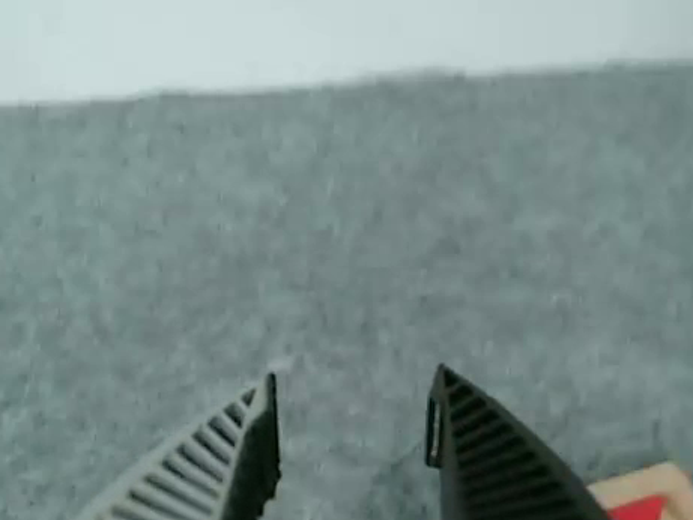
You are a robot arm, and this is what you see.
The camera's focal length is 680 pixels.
Question: What's the depth of point 441,199 in this frame? Tell me briefly.
Answer: 32.2cm.

Question: does point 317,394 sit further than 40cm away from the lens
(Y/N)
Answer: N.

Question: How distant is point 618,181 from point 388,355? Tell me briefly.
Answer: ~14.3cm

Question: Does point 669,390 or point 618,181 sit farther from the camera? Answer in a sentence.
Answer: Point 618,181 is the more distant one.

Question: depth from camera for point 388,355
Answer in a sentence.
Answer: That's 26.6cm.

Question: How far is point 317,394 from point 460,269? Answer in a sentence.
Answer: It comes to 8.4cm.

Question: How far into the scene is point 460,269, counting from the camera? Tell me briefly.
Answer: Approximately 29.1cm.

